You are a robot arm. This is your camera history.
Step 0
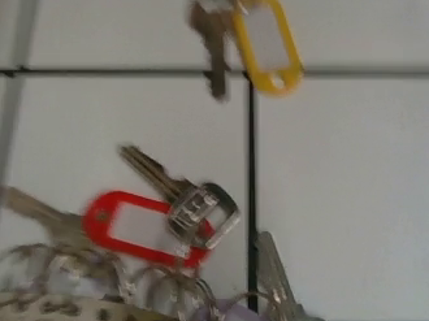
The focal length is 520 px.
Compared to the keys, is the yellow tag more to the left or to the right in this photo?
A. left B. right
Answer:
B.
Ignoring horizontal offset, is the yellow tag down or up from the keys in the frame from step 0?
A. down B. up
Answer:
B.
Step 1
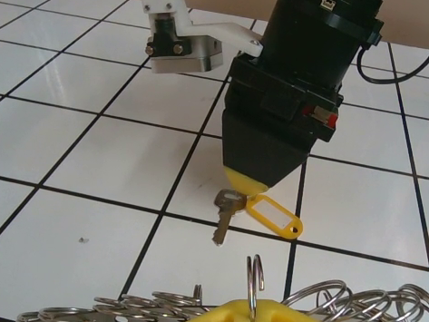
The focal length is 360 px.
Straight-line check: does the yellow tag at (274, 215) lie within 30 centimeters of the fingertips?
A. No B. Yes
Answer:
B.
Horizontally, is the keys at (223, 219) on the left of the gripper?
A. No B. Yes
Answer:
B.
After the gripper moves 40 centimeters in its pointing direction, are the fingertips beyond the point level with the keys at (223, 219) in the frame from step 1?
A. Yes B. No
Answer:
A.
